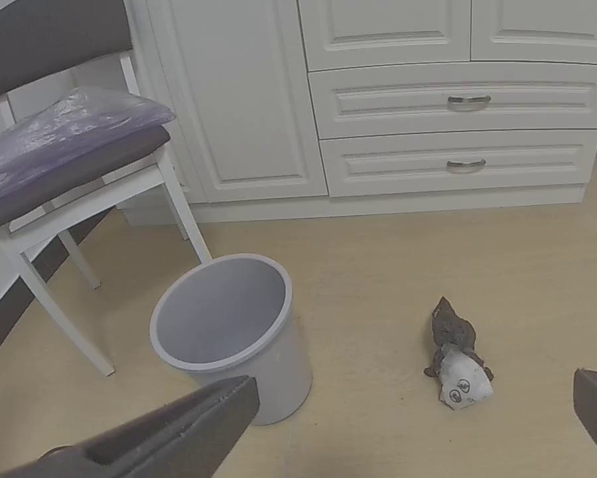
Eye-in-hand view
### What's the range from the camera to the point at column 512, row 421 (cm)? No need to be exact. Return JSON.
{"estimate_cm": 47}

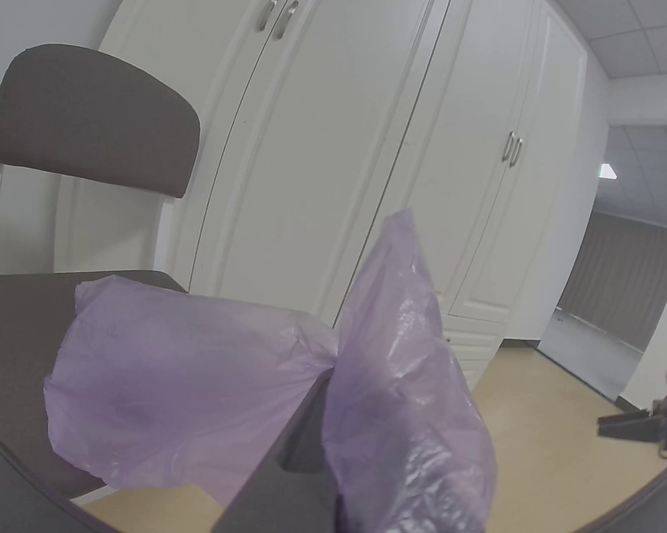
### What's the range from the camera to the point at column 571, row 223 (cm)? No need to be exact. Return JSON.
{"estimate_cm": 172}

